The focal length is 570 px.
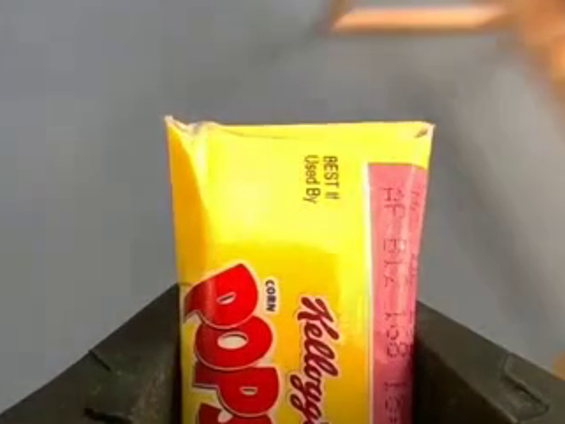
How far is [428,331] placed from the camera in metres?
0.084

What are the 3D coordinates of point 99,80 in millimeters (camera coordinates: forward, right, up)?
(442, -145, 105)

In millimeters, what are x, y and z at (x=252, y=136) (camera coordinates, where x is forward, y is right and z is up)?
(82, -4, 11)

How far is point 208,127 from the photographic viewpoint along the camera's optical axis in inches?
3.20

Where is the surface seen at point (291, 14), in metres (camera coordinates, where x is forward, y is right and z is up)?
(0.534, 0.007, 0.184)

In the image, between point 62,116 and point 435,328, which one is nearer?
point 435,328

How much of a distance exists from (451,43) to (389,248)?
0.526 metres

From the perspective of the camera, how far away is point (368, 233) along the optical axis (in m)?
0.080

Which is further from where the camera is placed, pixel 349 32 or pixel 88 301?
pixel 349 32

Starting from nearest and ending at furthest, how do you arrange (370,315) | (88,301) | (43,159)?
1. (370,315)
2. (88,301)
3. (43,159)

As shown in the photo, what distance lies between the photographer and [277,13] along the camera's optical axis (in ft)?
1.744

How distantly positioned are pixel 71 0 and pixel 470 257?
392 millimetres

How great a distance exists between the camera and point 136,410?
6.1cm

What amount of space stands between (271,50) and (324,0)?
0.098 m

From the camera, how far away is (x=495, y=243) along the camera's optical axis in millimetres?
433

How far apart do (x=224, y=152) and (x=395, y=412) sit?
43 millimetres

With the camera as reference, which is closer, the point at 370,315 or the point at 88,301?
the point at 370,315

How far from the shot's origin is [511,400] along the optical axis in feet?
0.212

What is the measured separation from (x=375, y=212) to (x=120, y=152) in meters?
0.355

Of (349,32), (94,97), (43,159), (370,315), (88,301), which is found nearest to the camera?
(370,315)

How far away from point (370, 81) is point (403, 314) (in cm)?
44.7

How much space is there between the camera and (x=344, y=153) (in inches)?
3.20

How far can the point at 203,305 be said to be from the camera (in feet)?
0.253
